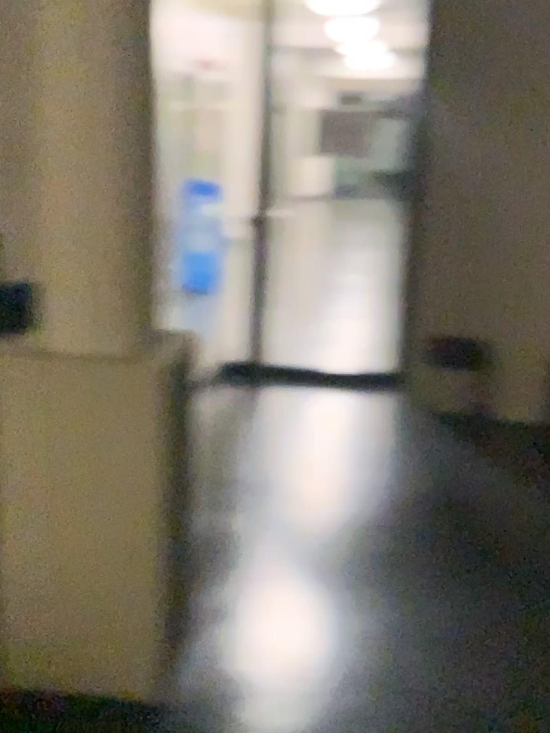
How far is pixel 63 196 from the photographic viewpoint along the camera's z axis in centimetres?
261

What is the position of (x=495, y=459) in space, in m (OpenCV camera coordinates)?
(1.06, 0.45, 4.94)

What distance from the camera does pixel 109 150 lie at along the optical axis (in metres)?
2.62

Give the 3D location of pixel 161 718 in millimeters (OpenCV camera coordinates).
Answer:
(-302, 940, 2702)

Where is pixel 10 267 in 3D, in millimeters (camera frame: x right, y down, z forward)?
(-677, -254, 2600)

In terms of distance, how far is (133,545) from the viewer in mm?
2760

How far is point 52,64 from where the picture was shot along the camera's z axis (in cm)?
253

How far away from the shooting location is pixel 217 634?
10.2 feet

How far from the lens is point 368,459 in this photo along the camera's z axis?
489cm

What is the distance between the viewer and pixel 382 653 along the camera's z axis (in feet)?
10.1

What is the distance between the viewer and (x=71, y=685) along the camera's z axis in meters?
2.86

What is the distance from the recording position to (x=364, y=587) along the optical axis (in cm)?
354
